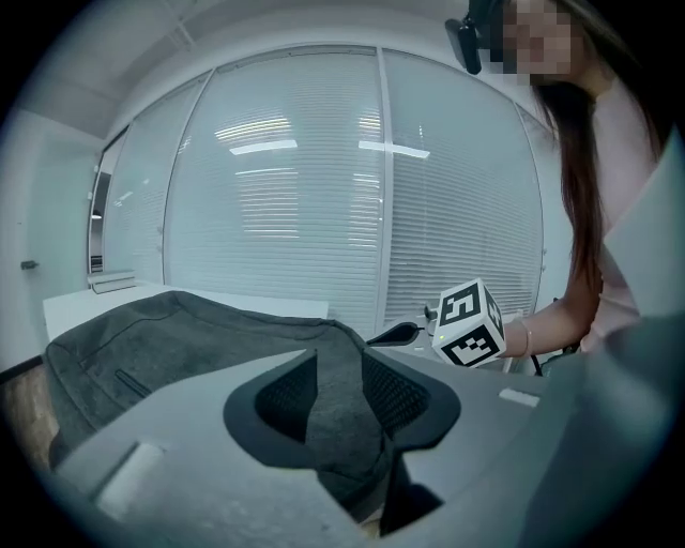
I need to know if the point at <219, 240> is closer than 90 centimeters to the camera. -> Yes.
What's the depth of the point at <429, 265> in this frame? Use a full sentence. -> The estimated depth of the point at <429, 265> from the camera is 62.1 centimeters.
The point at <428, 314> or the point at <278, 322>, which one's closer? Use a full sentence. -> Of the point at <428, 314> and the point at <278, 322>, the one nearer the lens is the point at <428, 314>.
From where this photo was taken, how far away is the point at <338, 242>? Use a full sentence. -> The point at <338, 242> has a depth from the camera of 61.6 centimeters.
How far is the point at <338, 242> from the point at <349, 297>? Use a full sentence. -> Measured point to point, the point at <338, 242> and the point at <349, 297> are 22.1 centimeters apart.
